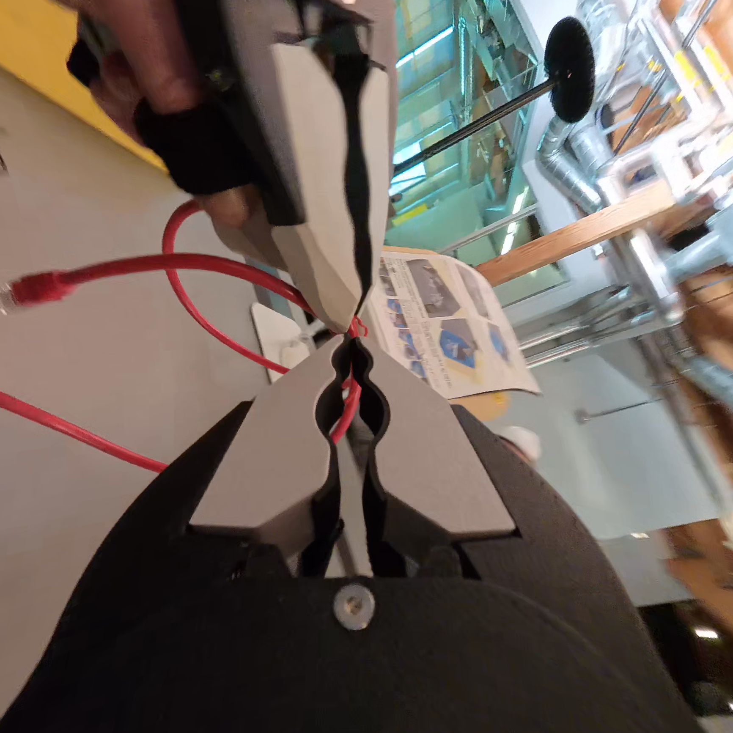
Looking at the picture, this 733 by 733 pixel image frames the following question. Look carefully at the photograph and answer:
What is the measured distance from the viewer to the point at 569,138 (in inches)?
131.21

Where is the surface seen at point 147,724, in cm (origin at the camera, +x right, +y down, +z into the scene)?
(-2.5, 4.1, 3.7)

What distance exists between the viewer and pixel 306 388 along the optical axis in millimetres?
99

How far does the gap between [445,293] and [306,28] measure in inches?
21.98

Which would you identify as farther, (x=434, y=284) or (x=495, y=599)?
(x=434, y=284)

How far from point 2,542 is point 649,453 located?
5190mm

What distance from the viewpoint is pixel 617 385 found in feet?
13.53

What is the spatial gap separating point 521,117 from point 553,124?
0.97 m

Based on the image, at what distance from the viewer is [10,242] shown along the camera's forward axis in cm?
24.4

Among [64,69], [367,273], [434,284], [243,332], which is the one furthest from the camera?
[434,284]

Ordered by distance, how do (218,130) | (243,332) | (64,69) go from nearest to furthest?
(218,130) < (64,69) < (243,332)

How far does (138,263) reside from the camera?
13.0cm

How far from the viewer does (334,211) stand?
0.374ft

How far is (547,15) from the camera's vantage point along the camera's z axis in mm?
2724

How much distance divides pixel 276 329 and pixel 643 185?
138.63 inches

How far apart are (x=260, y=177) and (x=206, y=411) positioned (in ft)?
1.06

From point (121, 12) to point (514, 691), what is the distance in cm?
15.3

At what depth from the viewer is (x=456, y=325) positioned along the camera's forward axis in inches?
23.58

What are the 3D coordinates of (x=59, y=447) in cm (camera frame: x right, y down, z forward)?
(-21.3, 5.6, 22.5)

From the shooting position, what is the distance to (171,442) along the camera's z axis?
310mm

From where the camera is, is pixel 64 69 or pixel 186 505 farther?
pixel 64 69

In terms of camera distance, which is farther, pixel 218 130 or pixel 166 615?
pixel 218 130

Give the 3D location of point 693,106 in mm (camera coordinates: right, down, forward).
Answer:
(1997, -1594, 2216)
